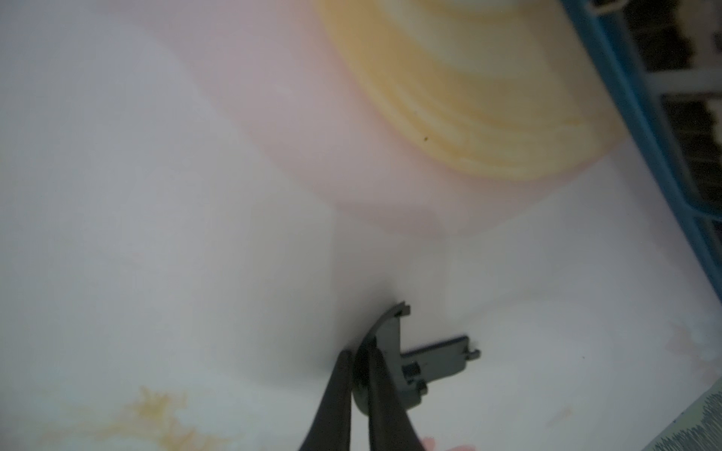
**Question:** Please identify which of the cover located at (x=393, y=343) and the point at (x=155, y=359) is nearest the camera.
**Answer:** The point at (x=155, y=359).

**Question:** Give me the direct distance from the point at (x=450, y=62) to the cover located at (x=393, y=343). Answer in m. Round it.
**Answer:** 0.09 m.

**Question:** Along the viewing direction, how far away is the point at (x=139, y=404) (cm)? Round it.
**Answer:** 8 cm.

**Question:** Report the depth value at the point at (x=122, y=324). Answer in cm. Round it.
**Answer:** 7 cm.

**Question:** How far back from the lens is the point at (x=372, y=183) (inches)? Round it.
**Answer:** 3 in.

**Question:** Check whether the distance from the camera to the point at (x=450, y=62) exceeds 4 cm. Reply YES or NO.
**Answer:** YES.

